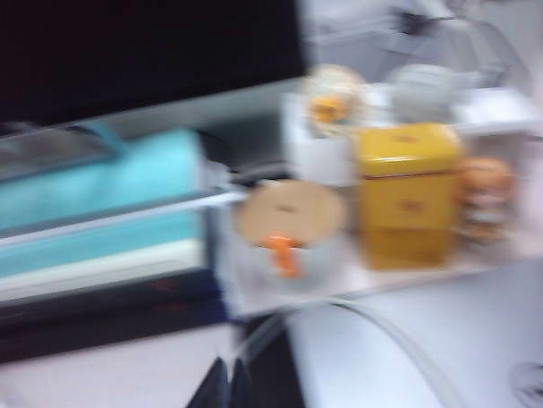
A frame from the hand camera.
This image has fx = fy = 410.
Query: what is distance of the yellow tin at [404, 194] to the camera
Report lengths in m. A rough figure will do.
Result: 0.36 metres
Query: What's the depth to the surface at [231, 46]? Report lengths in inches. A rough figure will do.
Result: 14 inches
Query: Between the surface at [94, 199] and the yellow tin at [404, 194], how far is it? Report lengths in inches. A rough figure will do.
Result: 12 inches
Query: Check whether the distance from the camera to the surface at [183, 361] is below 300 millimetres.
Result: Nope
